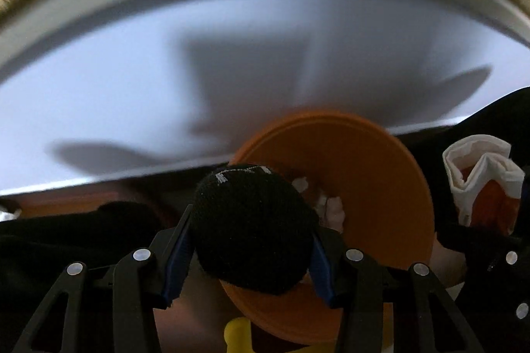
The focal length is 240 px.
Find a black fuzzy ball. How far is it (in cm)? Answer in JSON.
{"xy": [252, 228], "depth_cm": 8.8}
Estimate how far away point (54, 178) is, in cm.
33.9
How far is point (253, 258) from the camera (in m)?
0.089
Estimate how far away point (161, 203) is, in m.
0.435
